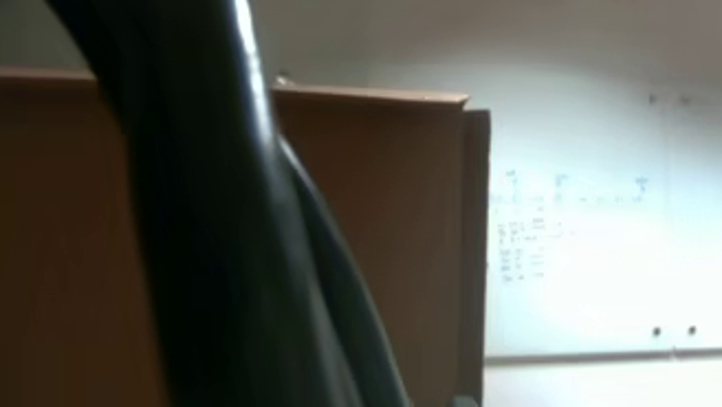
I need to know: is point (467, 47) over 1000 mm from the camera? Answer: yes
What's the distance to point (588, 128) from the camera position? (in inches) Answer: 100.8 in
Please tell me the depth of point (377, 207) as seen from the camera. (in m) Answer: 0.805 m
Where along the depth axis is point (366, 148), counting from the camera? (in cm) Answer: 80.1 cm
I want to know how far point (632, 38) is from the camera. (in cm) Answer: 258.4 cm
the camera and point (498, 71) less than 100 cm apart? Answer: no
